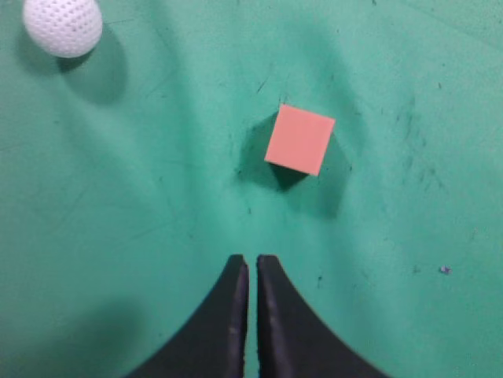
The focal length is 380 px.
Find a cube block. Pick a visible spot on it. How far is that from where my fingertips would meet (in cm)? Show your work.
Where the fingertips would meet: at (249, 255), depth ≈ 12.1 cm
Cube block: at (299, 139), depth ≈ 21.0 cm
Ahead = object depth - fingertip depth = 21.0 - 12.1 = 8.9 cm
Right of the fingertips ≈ 2.6 cm
Down from the fingertips ≈ -4.5 cm
Distance = √(ahead² + right² + down²) = √(8.9² + 2.6² + (-4.5)²) = 10.3 cm
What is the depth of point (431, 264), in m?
0.24
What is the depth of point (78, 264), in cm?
25.5
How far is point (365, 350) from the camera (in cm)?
24.7
